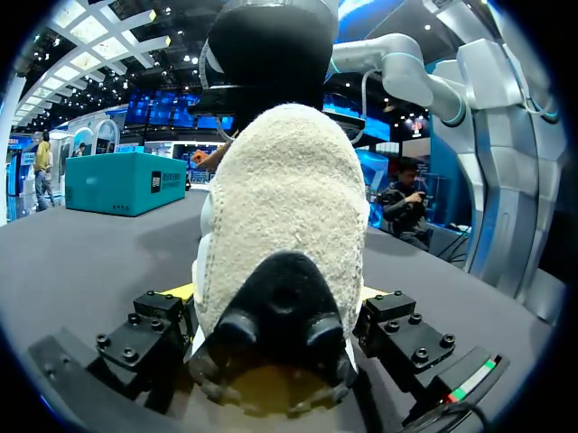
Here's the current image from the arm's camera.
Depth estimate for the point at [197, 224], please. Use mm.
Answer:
Roughly 345 millimeters from the viewpoint.
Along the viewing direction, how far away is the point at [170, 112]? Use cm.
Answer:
Around 447 centimeters.
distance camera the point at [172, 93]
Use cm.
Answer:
It's 432 centimeters away.
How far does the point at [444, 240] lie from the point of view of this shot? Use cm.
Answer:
I'd estimate 80 centimeters.
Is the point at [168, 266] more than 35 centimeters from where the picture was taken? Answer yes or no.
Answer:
No.
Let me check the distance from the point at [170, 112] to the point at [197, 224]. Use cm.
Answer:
I get 619 centimeters.
